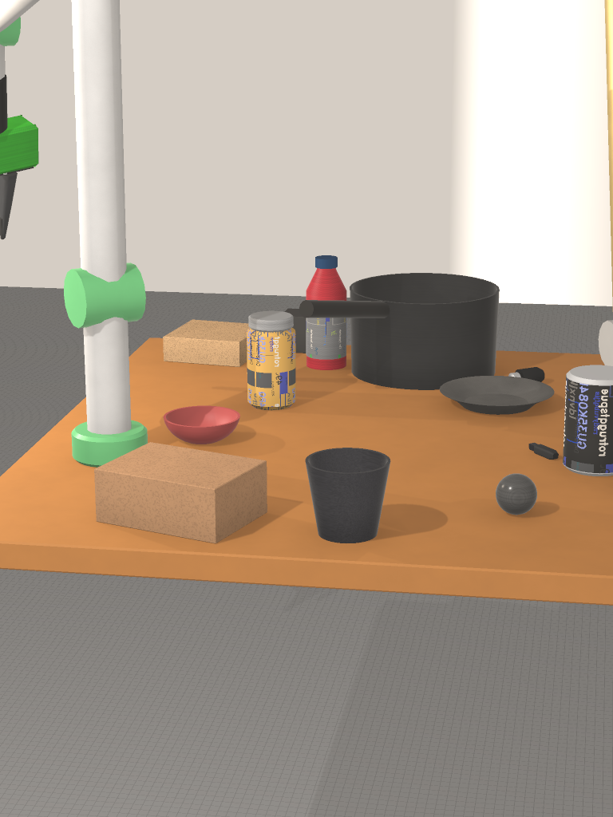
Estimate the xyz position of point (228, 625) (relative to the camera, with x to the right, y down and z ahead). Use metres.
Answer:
(-0.163, 0.455, 3.692)

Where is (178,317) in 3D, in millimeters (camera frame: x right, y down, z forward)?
(-469, -331, 6436)

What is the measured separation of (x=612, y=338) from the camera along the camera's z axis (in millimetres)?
2132

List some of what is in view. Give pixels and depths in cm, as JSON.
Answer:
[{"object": "ball", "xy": [516, 494], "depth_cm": 179.8}, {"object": "pot", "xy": [417, 329], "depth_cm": 226.7}]

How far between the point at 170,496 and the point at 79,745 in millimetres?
1529

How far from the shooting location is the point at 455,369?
2289 mm

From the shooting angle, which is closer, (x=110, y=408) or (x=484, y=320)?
(x=110, y=408)

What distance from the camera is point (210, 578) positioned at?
1.724m

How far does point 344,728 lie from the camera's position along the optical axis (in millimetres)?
3226

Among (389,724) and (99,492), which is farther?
(389,724)

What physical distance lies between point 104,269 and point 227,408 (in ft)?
0.865

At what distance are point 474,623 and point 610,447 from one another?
5.944 feet

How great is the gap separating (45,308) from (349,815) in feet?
13.009

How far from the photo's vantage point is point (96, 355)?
77.13 inches

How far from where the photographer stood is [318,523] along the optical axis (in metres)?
1.756

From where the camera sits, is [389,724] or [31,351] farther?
[31,351]

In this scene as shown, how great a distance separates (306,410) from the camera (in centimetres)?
220.0

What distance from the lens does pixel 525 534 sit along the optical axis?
176.4 centimetres
